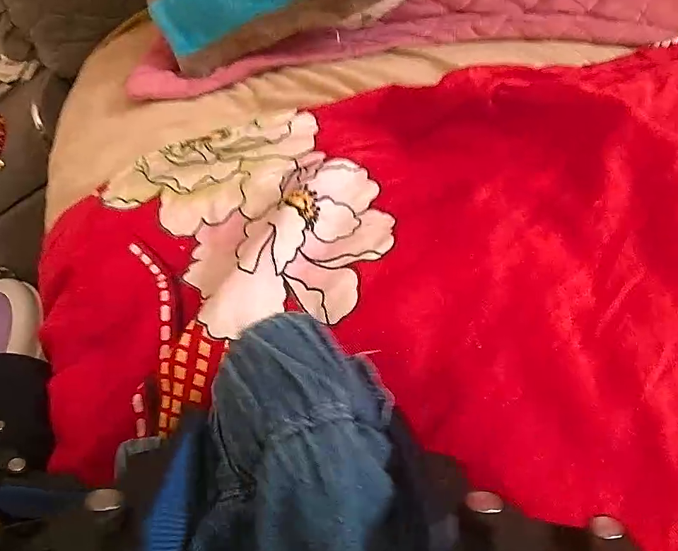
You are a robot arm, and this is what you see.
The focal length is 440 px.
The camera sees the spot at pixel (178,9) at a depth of 255 mm.
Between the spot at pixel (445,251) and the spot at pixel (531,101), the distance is 103 mm.
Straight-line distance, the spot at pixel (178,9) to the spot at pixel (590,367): 324 mm.
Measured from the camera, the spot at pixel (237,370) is 103 mm away.
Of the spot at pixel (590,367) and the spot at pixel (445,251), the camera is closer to the spot at pixel (590,367).
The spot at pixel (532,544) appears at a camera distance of 62 mm.
